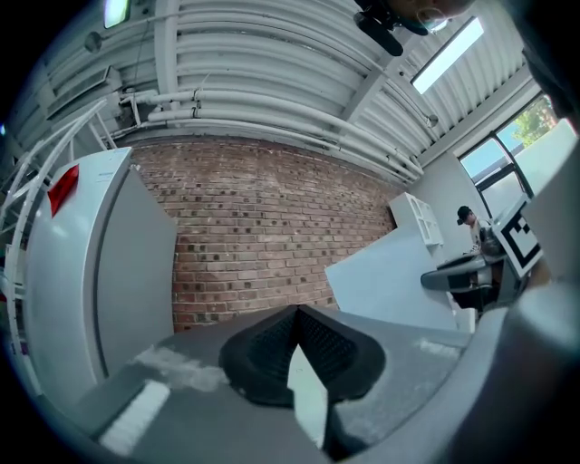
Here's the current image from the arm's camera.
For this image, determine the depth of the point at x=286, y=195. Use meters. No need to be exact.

~1.08 meters.

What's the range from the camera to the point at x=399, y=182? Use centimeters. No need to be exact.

~206 centimeters.

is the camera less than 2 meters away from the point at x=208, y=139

Yes.

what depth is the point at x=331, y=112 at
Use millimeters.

~1267 millimeters.

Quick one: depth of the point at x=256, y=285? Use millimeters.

~776 millimeters.

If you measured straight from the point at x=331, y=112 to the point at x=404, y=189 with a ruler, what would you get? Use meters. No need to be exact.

~1.89 meters.

